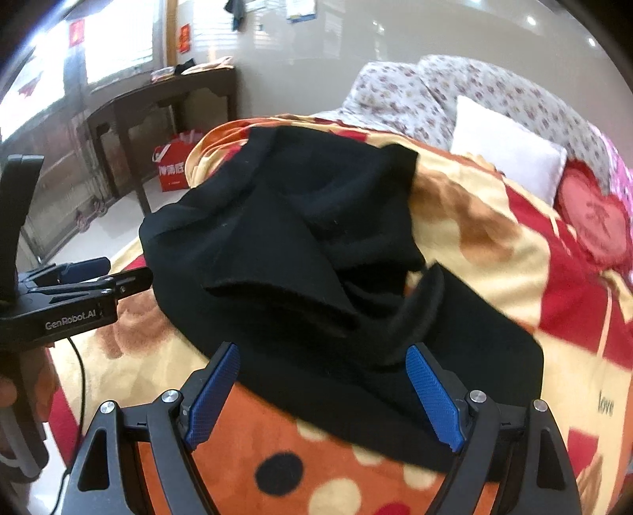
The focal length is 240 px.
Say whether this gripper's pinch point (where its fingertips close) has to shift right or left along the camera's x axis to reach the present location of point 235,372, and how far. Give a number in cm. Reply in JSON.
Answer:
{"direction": "left", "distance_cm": 3.9}

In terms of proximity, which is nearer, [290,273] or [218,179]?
[290,273]

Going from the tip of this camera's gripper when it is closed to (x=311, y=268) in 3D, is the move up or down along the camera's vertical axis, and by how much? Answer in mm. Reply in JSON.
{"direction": "up", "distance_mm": 44}

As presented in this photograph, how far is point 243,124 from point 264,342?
1.816 ft

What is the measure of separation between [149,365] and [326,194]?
0.724 feet

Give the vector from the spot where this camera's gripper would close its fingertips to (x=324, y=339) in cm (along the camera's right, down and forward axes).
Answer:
(0.4, 0.4, 3.7)

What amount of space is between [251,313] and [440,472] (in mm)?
180

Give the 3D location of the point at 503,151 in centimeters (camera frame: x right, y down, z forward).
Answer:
(51.5, -36.2, 45.9)

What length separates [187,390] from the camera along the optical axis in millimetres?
72

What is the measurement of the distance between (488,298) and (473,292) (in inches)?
1.81

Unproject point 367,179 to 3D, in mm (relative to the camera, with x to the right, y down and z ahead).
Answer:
(43, -88, 195)

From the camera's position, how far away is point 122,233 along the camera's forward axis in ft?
3.69

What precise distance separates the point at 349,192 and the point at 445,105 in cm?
74.9

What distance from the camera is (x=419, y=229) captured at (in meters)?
0.23

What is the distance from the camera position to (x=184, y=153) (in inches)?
48.52

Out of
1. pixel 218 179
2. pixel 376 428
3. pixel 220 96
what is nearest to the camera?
pixel 376 428

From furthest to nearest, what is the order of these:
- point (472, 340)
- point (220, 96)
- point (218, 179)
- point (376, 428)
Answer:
1. point (220, 96)
2. point (218, 179)
3. point (472, 340)
4. point (376, 428)

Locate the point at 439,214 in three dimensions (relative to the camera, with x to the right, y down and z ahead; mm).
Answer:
(125, -68, 222)

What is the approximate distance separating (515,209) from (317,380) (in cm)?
38.0

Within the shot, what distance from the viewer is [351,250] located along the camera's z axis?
192 mm

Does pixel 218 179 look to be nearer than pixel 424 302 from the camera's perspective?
No

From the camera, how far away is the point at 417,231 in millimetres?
230

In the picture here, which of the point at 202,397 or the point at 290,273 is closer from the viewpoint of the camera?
the point at 202,397

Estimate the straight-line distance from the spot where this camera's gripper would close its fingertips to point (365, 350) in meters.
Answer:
0.04

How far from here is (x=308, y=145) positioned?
0.27 m

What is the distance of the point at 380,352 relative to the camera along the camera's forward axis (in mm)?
155

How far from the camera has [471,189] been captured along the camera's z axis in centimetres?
28.9
